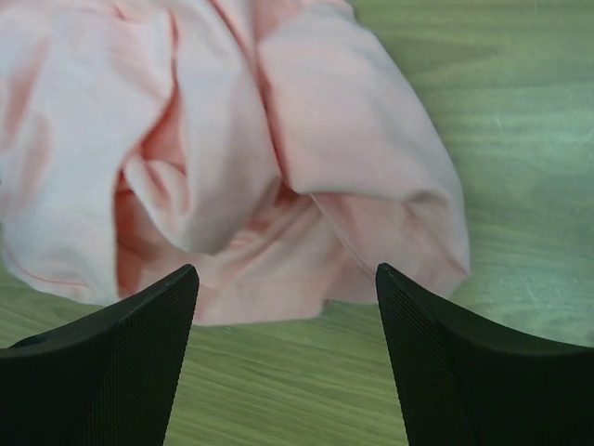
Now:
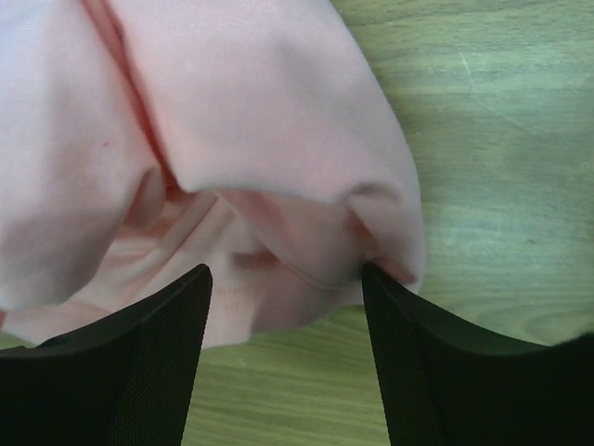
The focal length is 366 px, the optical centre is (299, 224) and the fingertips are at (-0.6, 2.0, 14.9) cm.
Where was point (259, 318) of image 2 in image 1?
[328, 300]
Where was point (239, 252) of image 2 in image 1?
[320, 247]
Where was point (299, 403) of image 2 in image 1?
[350, 380]
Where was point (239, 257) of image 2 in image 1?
[319, 251]
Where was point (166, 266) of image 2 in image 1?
[264, 252]
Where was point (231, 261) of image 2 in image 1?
[312, 254]
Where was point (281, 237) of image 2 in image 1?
[352, 234]
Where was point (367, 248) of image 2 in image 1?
[421, 245]
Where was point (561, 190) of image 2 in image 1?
[571, 218]
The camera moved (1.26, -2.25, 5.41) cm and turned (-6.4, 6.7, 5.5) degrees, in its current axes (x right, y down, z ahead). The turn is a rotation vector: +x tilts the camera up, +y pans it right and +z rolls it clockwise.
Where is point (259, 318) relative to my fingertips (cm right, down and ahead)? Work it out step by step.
In image 1: (328, 300)
Lens distortion: small
With the camera's turn undone = (328, 300) rotated by (6.4, -6.7, -5.5) degrees = (290, 257)
Shift in y = 257 - 318 = -61 px
Pixels from centre = 257 - 224 = 33 px
Depth = (focal length * move down - pixels from centre * move ahead) / shift = (366 * (-2.25) - 33 * 5.41) / (-61) = (-823.5 - 178.53) / (-61) = -1002.03 / (-61) = 16.4 cm
Right of the camera = (x - centre x) * depth / focal length = (259 - 299) * 16.4 / 366 = -1.8 cm
Down from the camera = (y - centre y) * depth / focal length = (318 - 224) * 16.4 / 366 = 4.2 cm
From the fingertips = (right, down, depth) - fingertips = (-1.8, 4.2, 16.4) - (-0.6, 2.0, 14.9) = (-1.2, 2.2, 1.5) cm
Between the fingers? no
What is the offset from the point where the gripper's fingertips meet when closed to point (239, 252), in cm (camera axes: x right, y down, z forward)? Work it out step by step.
In image 1: (320, 247)
Lens distortion: small
With the camera's turn undone = (320, 247) rotated by (6.4, -6.7, -5.5) degrees = (277, 206)
Shift in y = 206 - 252 = -46 px
Pixels from centre = 206 - 224 = -18 px
Depth = (focal length * move down - pixels from centre * move ahead) / shift = (366 * (-2.25) - (-18) * 5.41) / (-46) = (-823.5 - (-97.38)) / (-46) = -726.12 / (-46) = 15.8 cm
Right of the camera = (x - centre x) * depth / focal length = (239 - 299) * 15.8 / 366 = -2.6 cm
Down from the camera = (y - centre y) * depth / focal length = (252 - 224) * 15.8 / 366 = 1.2 cm
From the fingertips = (right, down, depth) - fingertips = (-2.6, 1.2, 15.8) - (-0.6, 2.0, 14.9) = (-2.0, -0.8, 0.9) cm
Between the fingers? maybe
